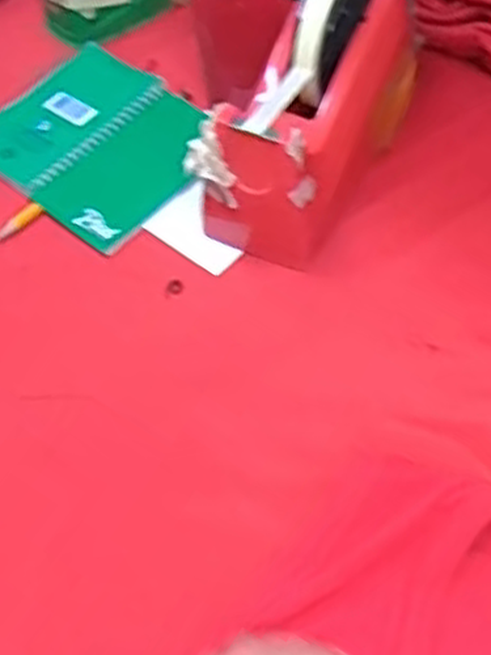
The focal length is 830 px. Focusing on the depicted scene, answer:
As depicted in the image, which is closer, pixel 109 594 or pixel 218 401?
pixel 109 594

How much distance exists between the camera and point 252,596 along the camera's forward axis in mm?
397

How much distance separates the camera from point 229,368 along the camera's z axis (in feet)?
1.624

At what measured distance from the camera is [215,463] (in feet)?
1.488

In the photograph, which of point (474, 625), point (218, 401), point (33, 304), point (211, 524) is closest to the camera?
point (474, 625)

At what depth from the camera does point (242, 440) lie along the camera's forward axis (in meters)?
0.460

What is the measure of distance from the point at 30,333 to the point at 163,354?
8.1cm

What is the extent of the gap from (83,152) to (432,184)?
24.2 centimetres

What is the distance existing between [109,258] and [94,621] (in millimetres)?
241

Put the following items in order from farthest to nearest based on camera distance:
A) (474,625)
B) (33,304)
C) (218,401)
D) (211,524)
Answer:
(33,304) > (218,401) > (211,524) > (474,625)

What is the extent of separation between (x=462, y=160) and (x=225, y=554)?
32.4cm

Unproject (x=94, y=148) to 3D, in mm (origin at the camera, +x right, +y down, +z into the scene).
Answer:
(-103, -122, 603)

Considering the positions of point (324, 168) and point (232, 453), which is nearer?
point (232, 453)

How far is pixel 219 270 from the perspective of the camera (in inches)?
21.17

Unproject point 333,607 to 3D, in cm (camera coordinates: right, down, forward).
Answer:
(4.2, 13.5, 39.1)

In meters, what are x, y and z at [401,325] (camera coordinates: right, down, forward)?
(0.095, -0.001, 0.502)

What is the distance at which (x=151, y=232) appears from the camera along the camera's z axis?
562 millimetres

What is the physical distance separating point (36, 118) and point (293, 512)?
0.357m

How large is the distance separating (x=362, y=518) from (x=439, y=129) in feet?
1.012

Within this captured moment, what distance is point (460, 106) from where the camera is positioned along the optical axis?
60.3 centimetres

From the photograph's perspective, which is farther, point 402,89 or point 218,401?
point 402,89

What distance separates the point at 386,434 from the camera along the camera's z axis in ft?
1.460

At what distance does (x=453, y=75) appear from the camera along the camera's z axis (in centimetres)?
61.9
